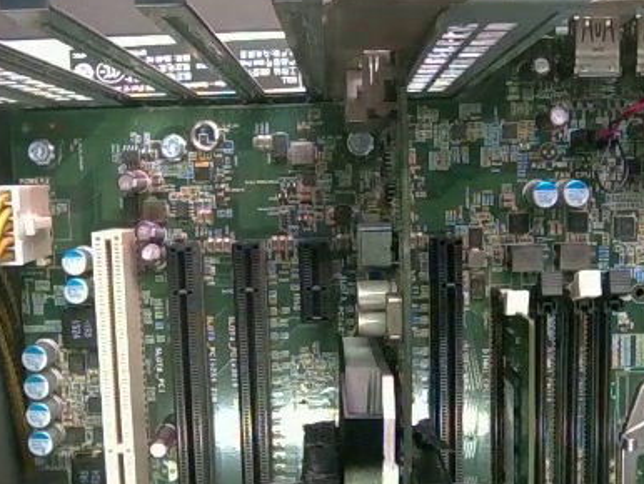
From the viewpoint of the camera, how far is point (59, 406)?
21.3 cm

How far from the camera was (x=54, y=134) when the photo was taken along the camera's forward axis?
208mm

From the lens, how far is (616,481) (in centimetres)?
21.2

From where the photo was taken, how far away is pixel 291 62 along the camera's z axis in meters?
0.156

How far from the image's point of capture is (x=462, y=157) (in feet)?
0.673

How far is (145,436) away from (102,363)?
0.093 feet

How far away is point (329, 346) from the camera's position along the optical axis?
0.694ft

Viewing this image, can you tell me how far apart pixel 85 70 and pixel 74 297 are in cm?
7.9

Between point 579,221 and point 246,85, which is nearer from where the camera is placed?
point 246,85

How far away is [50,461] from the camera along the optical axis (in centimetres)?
21.5

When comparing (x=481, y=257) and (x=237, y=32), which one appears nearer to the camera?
(x=237, y=32)

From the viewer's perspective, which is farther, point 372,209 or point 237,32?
point 372,209

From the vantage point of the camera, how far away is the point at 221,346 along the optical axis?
0.213 m

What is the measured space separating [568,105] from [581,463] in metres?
0.115

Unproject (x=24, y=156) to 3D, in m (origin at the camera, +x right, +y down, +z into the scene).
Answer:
(-0.094, -0.027, 0.209)

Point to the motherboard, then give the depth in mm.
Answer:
(242, 167), 208 mm

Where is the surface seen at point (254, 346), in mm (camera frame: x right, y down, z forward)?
(-22, 33, 212)

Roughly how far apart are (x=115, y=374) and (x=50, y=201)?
5.9 cm
